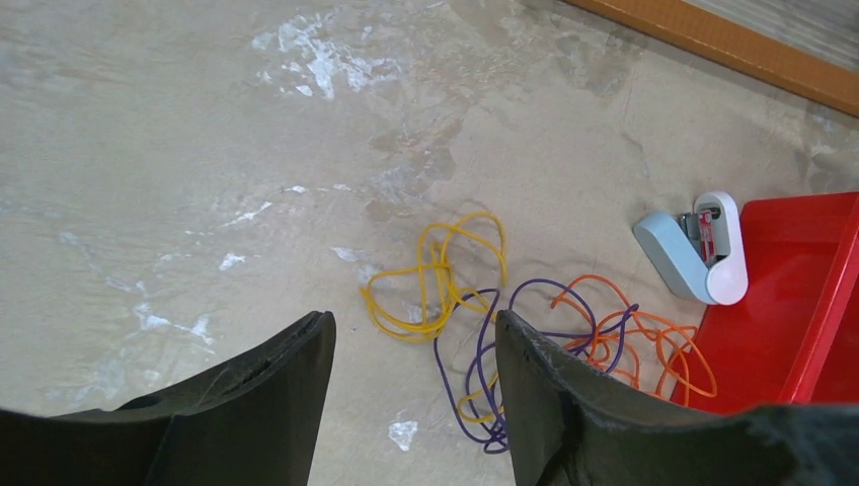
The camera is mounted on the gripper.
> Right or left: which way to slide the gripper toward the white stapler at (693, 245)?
Right
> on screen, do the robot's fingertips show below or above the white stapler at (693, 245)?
Below
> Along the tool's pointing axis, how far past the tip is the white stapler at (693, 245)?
9.4 centimetres
